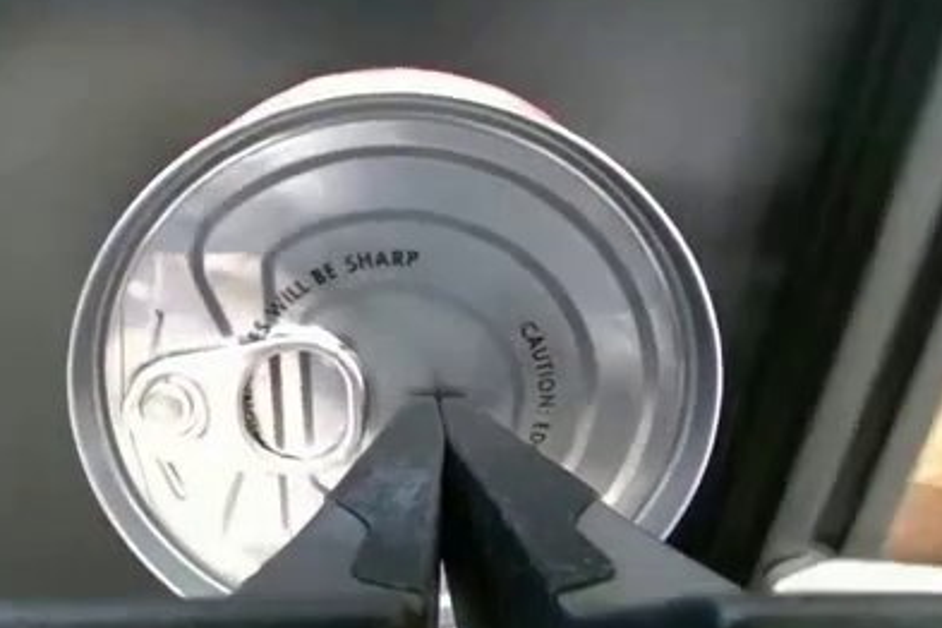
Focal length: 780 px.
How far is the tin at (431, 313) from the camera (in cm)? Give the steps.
Physical span ≈ 9.4 cm
Edges: (71, 362), (700, 277)
Span in the image = √((700 − 71)² + (362 − 277)²) = 635 px
Distance from the camera = focal length × physical span / span in the image = 780 × 9.4 / 635 = 11.5 cm
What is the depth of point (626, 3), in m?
0.111
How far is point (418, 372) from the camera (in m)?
0.113
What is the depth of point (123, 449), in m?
0.118
